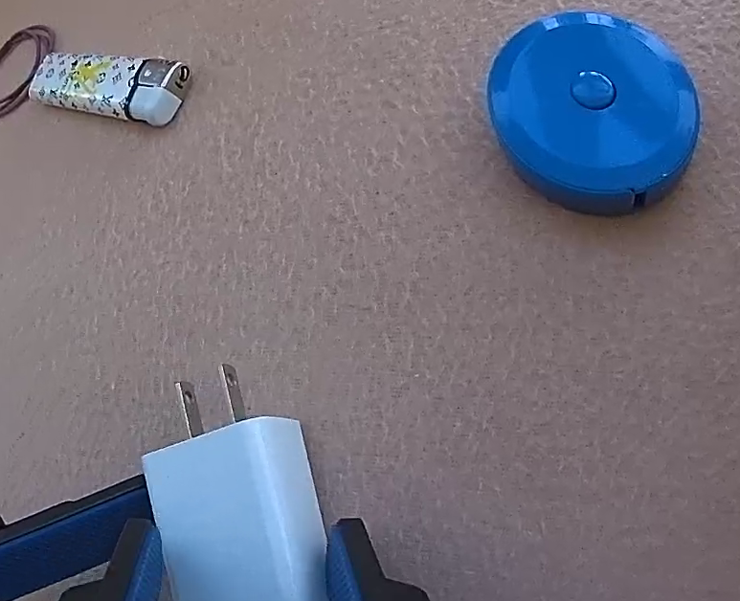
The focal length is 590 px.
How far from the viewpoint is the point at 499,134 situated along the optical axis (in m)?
0.13

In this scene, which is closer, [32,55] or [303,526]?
[303,526]

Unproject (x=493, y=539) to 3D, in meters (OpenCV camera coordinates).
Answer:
(0.028, 0.049, 0.117)

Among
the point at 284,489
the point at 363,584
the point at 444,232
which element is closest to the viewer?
the point at 363,584

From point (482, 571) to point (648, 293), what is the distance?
0.07 metres

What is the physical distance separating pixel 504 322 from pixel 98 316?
0.12m

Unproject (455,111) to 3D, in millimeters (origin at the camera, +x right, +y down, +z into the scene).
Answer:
(23, -48, 145)

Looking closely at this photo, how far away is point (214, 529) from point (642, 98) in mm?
131

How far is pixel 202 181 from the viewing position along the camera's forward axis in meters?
0.17

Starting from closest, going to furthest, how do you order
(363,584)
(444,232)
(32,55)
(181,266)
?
(363,584) → (444,232) → (181,266) → (32,55)

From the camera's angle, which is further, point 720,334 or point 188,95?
point 188,95

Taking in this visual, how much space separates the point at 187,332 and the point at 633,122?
0.409ft

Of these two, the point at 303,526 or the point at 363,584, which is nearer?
the point at 363,584

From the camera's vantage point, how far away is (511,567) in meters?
0.11

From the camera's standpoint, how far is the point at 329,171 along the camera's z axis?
0.15 meters

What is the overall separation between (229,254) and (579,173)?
0.304 feet

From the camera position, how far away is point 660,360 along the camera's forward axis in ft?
0.38

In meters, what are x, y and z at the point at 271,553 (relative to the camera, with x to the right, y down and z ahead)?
(-0.019, 0.050, 0.109)

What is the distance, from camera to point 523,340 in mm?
126

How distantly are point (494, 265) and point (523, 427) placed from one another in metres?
0.04

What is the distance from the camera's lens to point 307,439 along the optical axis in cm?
13.7

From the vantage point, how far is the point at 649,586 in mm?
104

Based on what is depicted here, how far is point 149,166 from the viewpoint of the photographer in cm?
17.7
